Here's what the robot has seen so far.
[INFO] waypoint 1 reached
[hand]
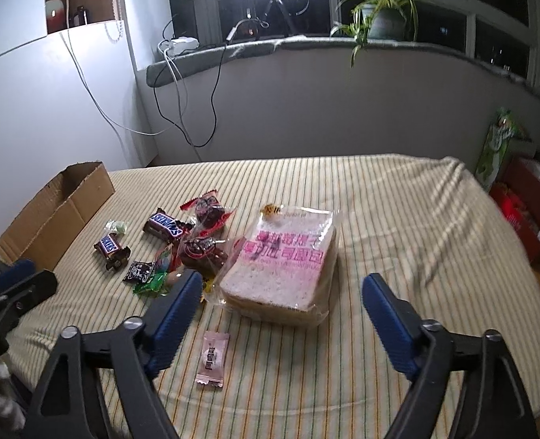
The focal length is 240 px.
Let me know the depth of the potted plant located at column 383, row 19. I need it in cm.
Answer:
44.2 cm
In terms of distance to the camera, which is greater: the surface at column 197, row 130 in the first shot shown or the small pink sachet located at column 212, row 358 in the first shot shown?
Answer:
The surface at column 197, row 130 in the first shot shown
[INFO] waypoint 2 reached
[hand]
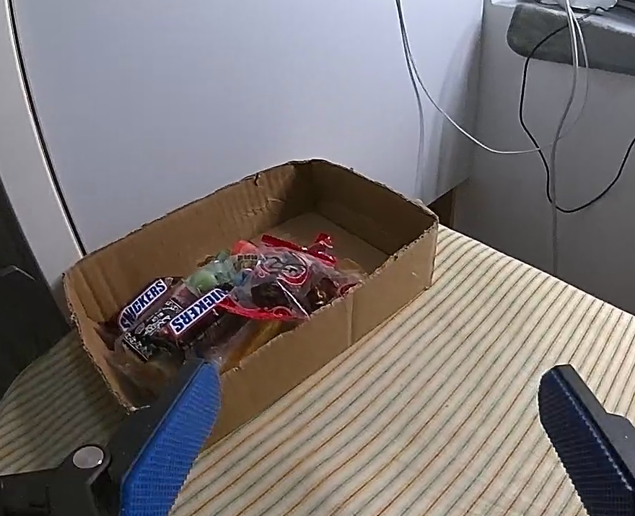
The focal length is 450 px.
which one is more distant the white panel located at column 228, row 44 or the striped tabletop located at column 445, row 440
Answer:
The white panel
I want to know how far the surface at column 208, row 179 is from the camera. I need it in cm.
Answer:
39.9 cm
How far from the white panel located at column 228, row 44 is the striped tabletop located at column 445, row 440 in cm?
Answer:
35.0 cm
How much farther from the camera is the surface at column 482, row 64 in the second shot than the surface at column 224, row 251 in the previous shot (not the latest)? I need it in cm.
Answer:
39.1 cm
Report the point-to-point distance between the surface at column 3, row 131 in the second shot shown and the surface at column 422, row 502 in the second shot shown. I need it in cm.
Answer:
35.6 cm
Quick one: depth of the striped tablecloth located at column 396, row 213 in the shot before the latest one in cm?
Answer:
26.8 cm
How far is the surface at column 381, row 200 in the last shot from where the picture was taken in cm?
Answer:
37.8 cm
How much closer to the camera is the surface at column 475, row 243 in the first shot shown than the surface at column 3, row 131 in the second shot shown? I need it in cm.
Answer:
3.5 cm
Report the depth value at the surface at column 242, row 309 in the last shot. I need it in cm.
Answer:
25.8 cm
